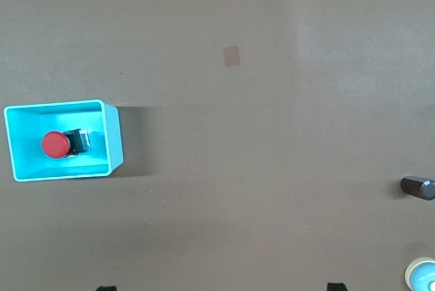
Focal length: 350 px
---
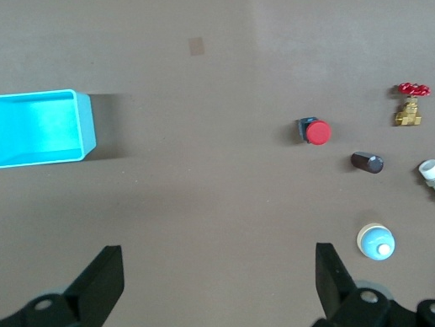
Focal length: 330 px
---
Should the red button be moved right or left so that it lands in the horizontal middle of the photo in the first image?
right

